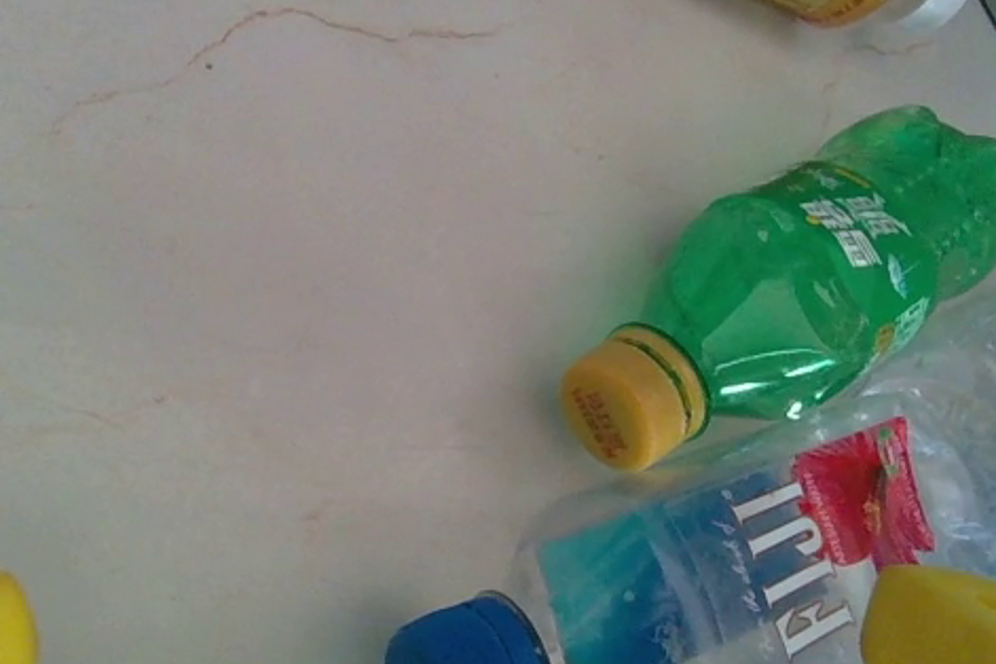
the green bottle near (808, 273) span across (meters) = 0.055
